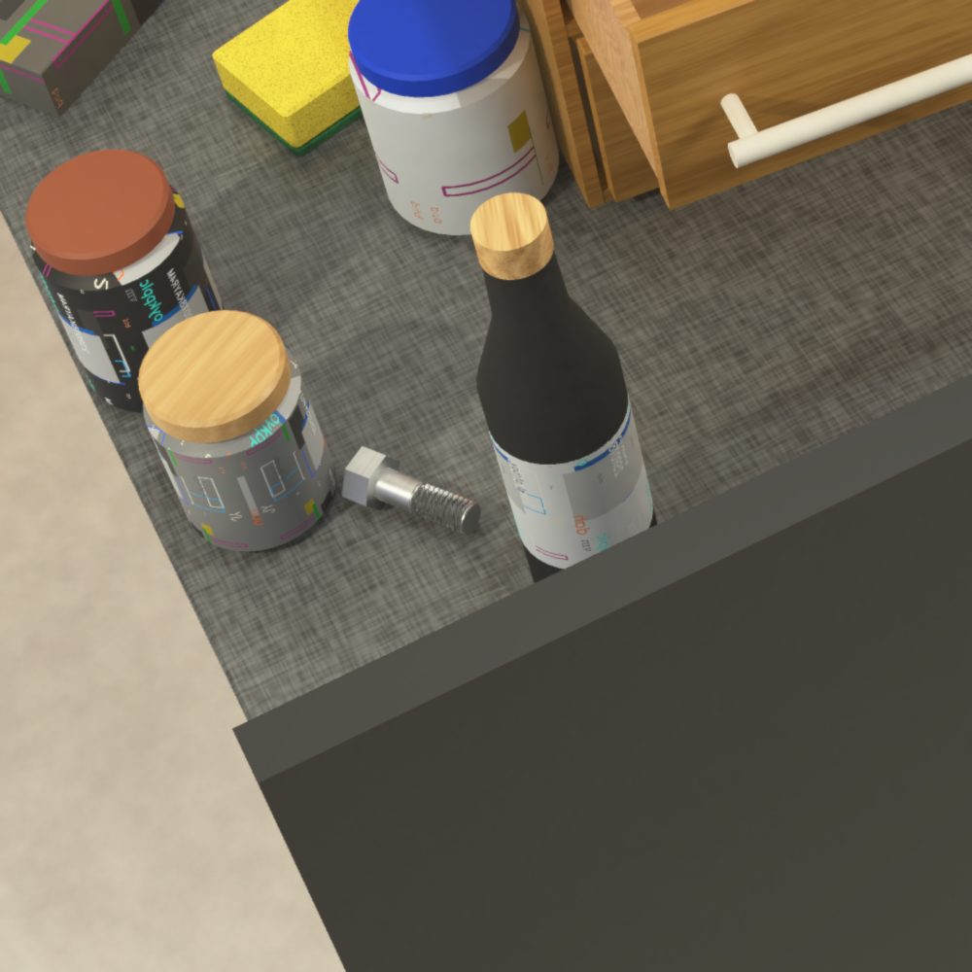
### How far away does the bolt at 404,492 sit from the point where this was shot? Use centimetres. Round it.
Looks like 133cm.

### How much extra distance from the camera does the spot at 56,16 have compared with the jar at 236,431? Use centimetres. Round it.
Looks like 27cm.

### How far are the bolt at 404,492 and the jar at 236,431 from each other? Use centimetres. Round it.
That's roughly 9cm.

### Estimate the camera's range to the spot at 832,647. Use centimetres. Round it.
Around 85cm.

### The spot at 721,620 and the spot at 919,2: distance? Use centimetres. Round it.
It's about 48cm.

### is the spot at 721,620 more distant from the lens than the spot at 433,182
Return a boolean.
False

